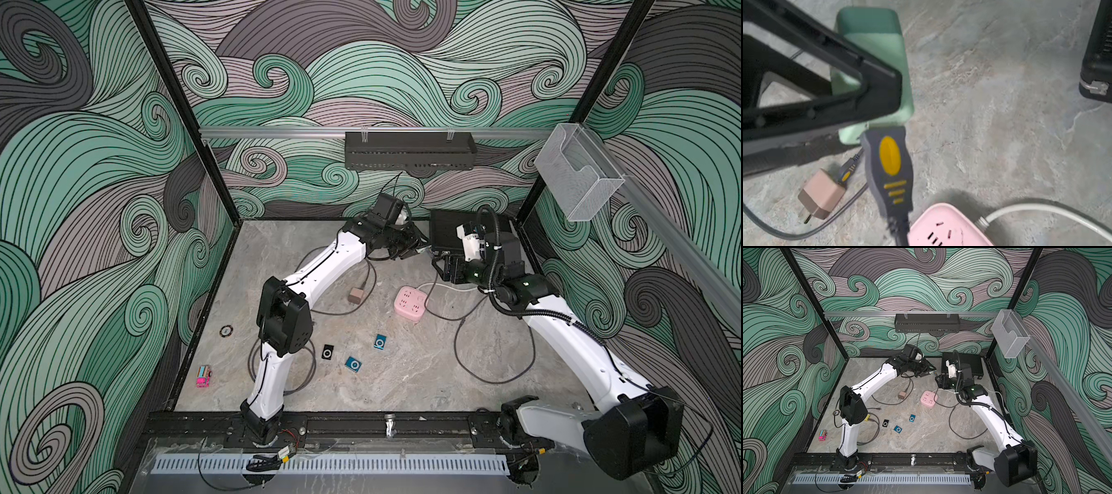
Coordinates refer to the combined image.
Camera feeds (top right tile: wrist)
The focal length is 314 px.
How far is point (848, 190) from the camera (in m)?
0.404
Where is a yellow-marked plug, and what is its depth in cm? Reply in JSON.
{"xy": [888, 172], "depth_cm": 13.0}
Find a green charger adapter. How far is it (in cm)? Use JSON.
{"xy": [888, 42], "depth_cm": 12.8}
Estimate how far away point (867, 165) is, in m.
0.129
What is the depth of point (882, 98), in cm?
12.0
